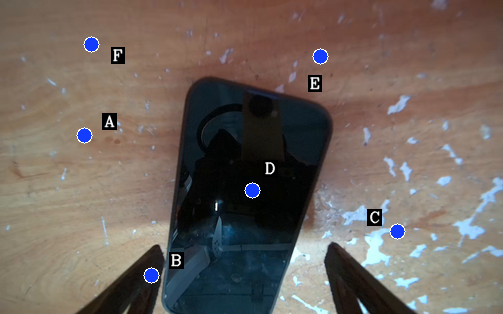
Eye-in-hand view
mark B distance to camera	3.3 in.
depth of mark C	4.2 in.
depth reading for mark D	4.0 in.
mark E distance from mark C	4.3 in.
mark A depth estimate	4.2 in.
